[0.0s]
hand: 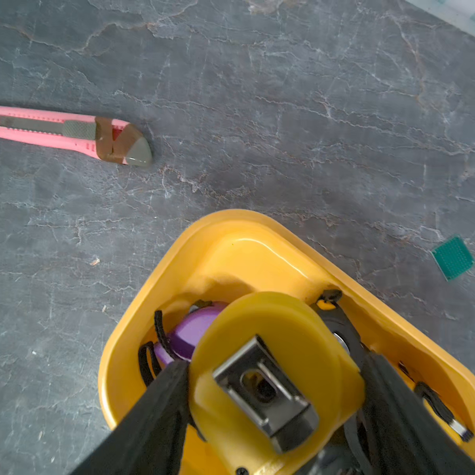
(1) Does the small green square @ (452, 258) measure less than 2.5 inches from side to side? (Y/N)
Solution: Y.
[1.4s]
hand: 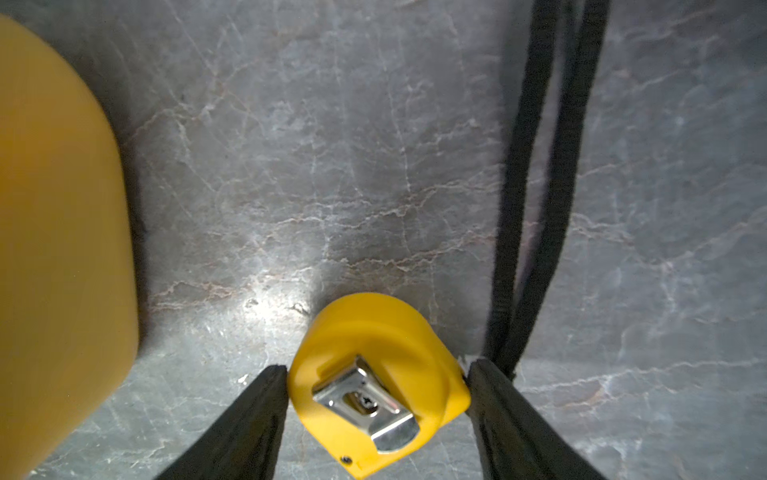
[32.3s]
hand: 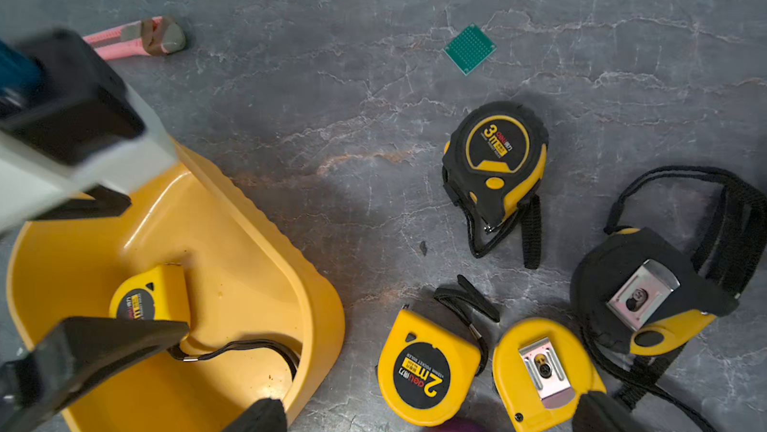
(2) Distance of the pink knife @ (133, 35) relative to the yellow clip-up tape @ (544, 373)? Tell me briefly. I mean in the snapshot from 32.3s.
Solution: roughly 18.4 inches
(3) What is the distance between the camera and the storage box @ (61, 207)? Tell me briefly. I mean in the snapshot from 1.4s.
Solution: Around 3.1 inches.
